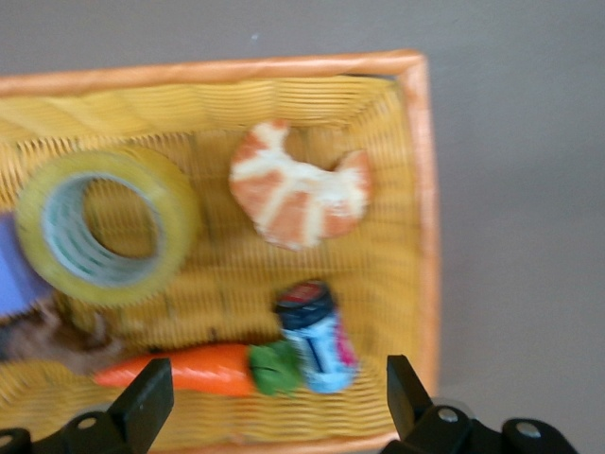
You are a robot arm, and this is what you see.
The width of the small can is four centimetres.
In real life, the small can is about nine centimetres long.
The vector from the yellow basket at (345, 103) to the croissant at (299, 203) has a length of seven centimetres.
